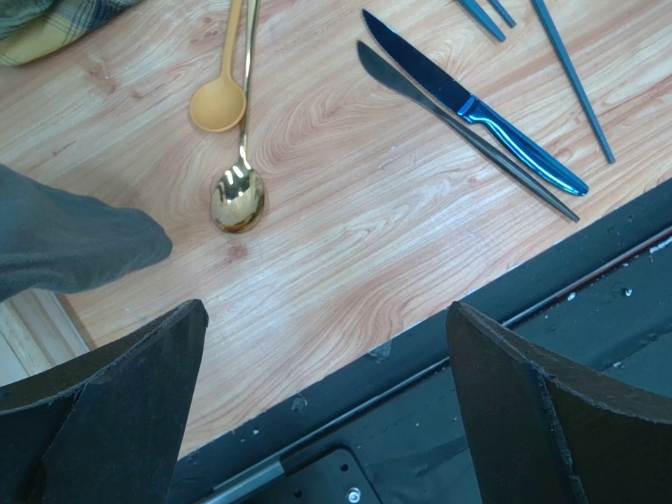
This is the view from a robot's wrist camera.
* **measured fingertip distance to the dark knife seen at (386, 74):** 252 millimeters
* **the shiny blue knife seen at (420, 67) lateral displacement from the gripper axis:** Right by 68 millimeters
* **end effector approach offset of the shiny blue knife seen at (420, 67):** 246 millimeters
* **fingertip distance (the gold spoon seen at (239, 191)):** 194 millimeters
